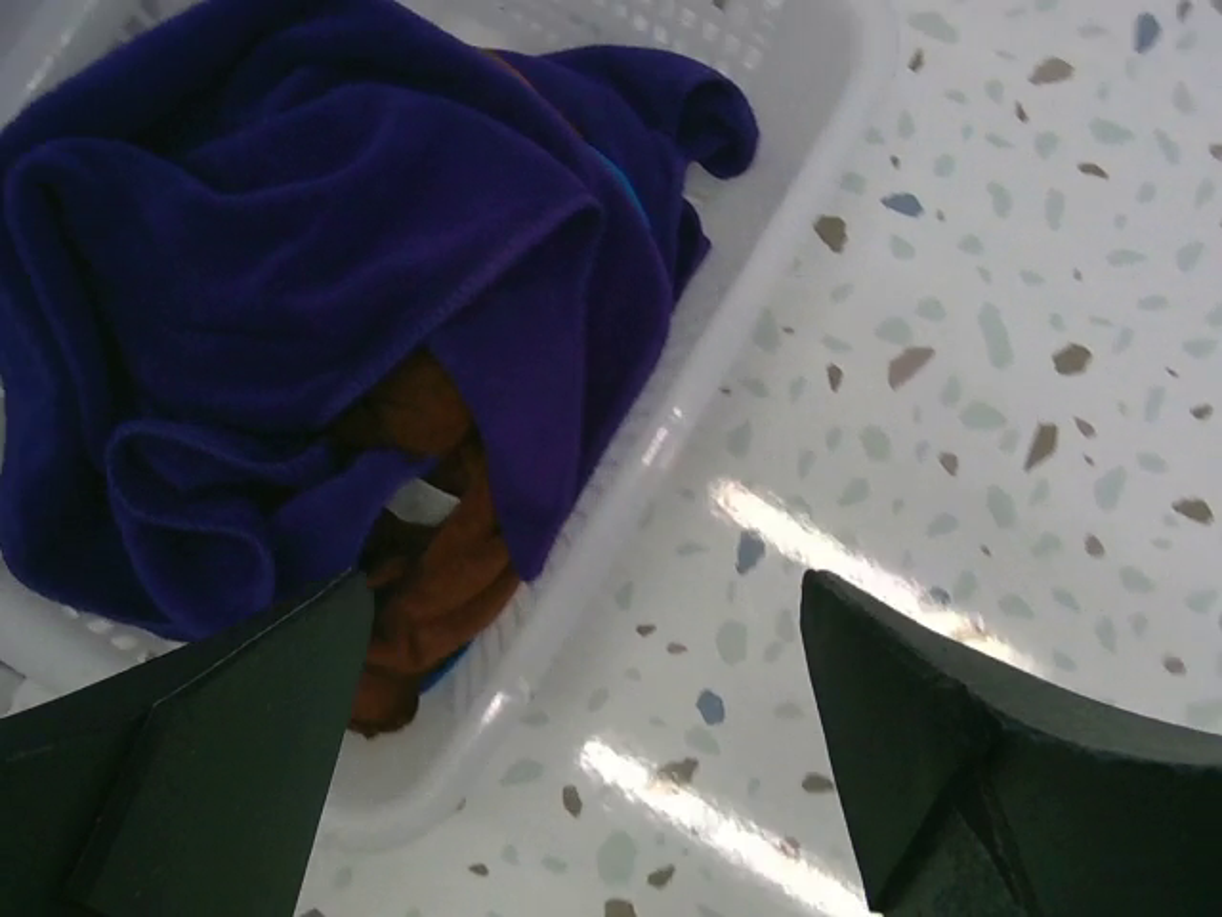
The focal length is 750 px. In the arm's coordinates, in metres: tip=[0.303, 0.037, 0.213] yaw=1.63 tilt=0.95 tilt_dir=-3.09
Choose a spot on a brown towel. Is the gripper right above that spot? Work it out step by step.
Brown towel: pixel (443, 581)
Going straight down, the gripper lands at: (591, 572)
Offset right in the image: about -0.054 m
Offset up in the image: about -0.005 m
Image right, in the arm's axes = (cos(yaw), sin(yaw)) = (cos(1.63), sin(1.63)) = (-0.059, 0.998)
Image up, in the arm's axes = (-sin(yaw), cos(yaw)) = (-0.998, -0.059)
Move = offset right * image right + offset up * image up = -0.054 * (-0.059, 0.998) + (-0.005) * (-0.998, -0.059) = (0.008, -0.054) m
New position = tip + move = (0.303, 0.037) + (0.008, -0.054) = (0.311, -0.017) m
Length of the move = sqrt(0.008^2 + (-0.054)^2) = 0.055 m
Lined up (within 0.02 m)? 0.055 >= 0.02, so no
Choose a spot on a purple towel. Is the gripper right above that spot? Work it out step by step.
Purple towel: pixel (287, 195)
Going straight down, the gripper lands at: (591, 572)
Offset right in the image: about -0.093 m
Offset up in the image: about 0.116 m
Image right, in the arm's axes = (cos(yaw), sin(yaw)) = (cos(1.63), sin(1.63)) = (-0.059, 0.998)
Image up, in the arm's axes = (-sin(yaw), cos(yaw)) = (-0.998, -0.059)
Move = offset right * image right + offset up * image up = -0.093 * (-0.059, 0.998) + 0.116 * (-0.998, -0.059) = (-0.110, -0.100) m
New position = tip + move = (0.303, 0.037) + (-0.110, -0.100) = (0.193, -0.063) m
Length of the move = sqrt((-0.110)^2 + (-0.100)^2) = 0.149 m
Lined up (within 0.02 m)? 0.149 >= 0.02, so no
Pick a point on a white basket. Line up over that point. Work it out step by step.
White basket: pixel (812, 62)
Going straight down, the gripper lands at: (591, 572)
Offset right in the image: about 0.082 m
Offset up in the image: about 0.188 m
Image right, in the arm's axes = (cos(yaw), sin(yaw)) = (cos(1.63), sin(1.63)) = (-0.059, 0.998)
Image up, in the arm's axes = (-sin(yaw), cos(yaw)) = (-0.998, -0.059)
Move = offset right * image right + offset up * image up = 0.082 * (-0.059, 0.998) + 0.188 * (-0.998, -0.059) = (-0.192, 0.071) m
New position = tip + move = (0.303, 0.037) + (-0.192, 0.071) = (0.111, 0.108) m
Length of the move = sqrt((-0.192)^2 + 0.071^2) = 0.205 m
Lined up before moving (within 0.02 m)? 0.205 >= 0.02, so no
